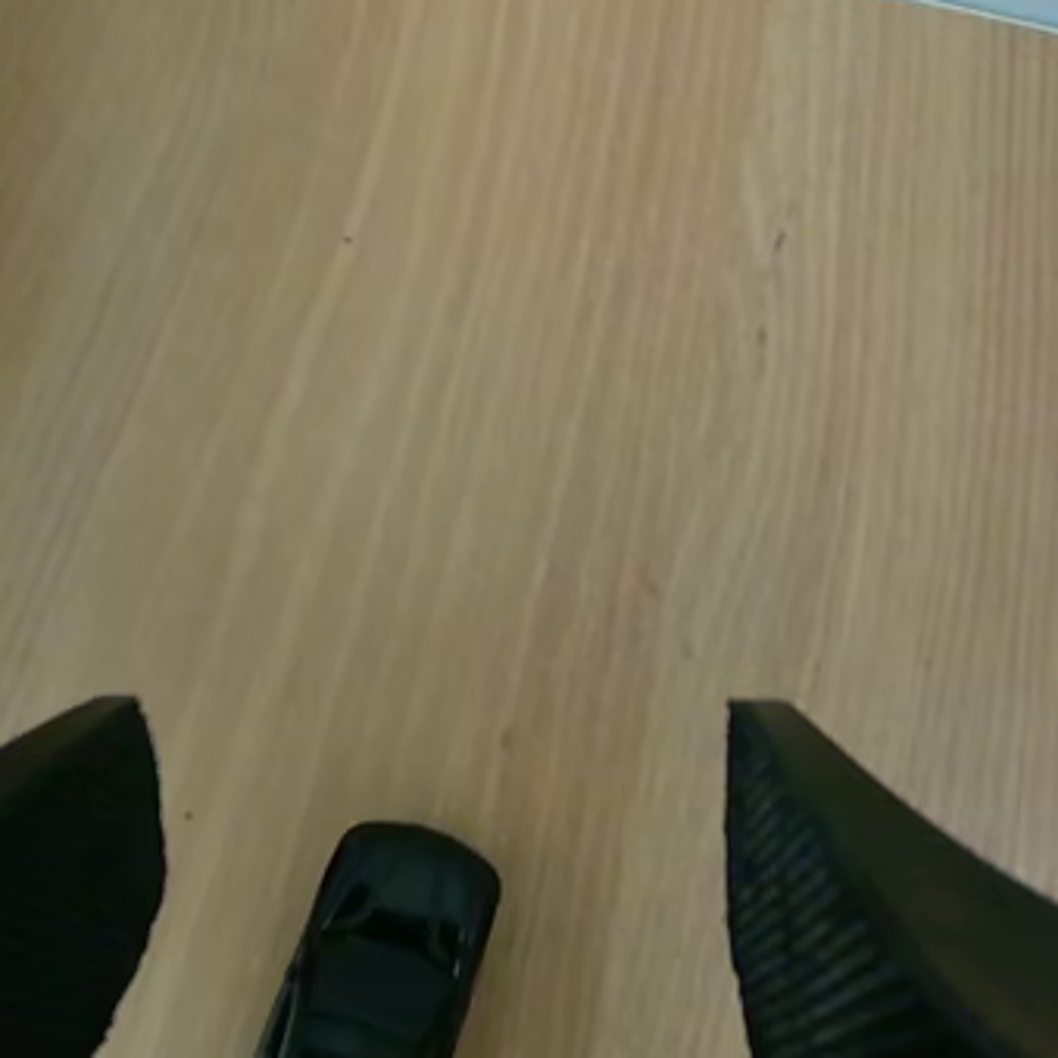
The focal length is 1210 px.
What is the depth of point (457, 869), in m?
0.186
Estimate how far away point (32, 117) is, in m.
0.249
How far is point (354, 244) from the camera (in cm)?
24.4
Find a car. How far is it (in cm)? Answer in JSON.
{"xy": [366, 987], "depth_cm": 17.3}
